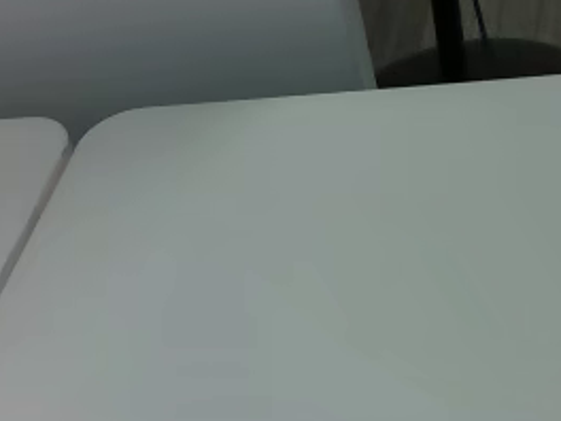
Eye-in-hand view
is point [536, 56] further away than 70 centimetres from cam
Yes

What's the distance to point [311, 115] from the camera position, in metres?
Roughly 0.636 metres from the viewpoint.

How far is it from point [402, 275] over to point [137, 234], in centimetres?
About 13.5 centimetres.

